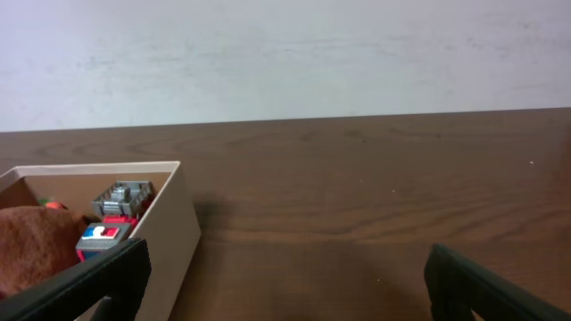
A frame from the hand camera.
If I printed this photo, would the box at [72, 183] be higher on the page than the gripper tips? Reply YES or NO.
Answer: YES
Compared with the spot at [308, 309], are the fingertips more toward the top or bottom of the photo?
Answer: top
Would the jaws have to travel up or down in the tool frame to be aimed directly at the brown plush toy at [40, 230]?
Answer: down
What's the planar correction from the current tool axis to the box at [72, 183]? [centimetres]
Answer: left: 22.3 cm, down: 7.7 cm
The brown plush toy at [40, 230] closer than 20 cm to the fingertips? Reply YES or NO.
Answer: NO
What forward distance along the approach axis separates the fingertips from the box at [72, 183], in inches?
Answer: ~7.5 in
